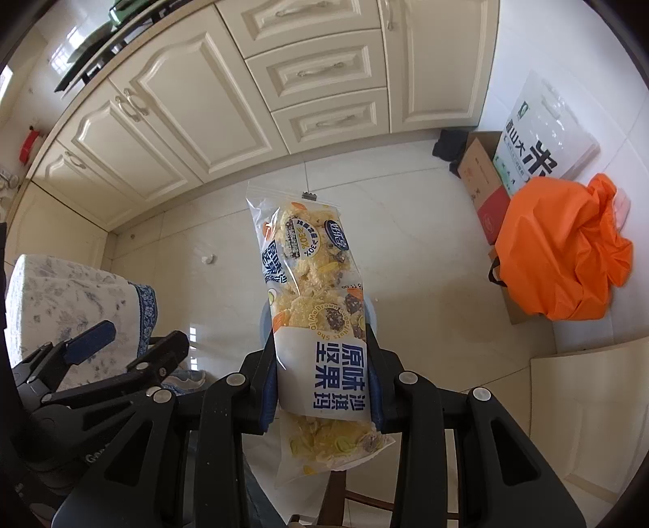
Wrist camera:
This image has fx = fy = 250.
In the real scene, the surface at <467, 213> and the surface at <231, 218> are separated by 91.0cm, point to point.
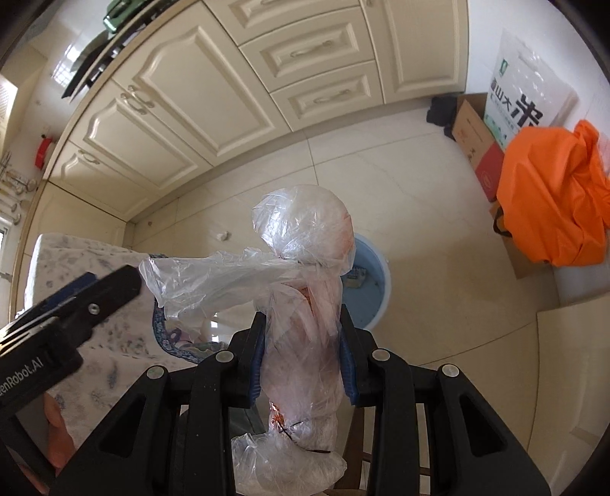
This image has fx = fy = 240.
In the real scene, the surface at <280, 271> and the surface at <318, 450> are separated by 8.9cm, point to point.
